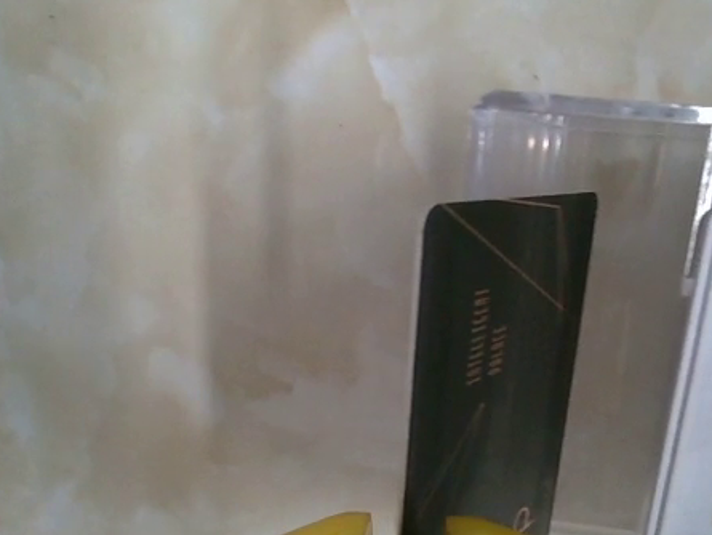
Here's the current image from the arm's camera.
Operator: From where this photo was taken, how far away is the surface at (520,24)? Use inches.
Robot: 5
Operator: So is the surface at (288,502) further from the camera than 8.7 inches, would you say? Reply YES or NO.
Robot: NO
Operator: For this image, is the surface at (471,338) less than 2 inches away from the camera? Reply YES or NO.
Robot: NO
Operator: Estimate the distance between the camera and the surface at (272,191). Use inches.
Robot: 6
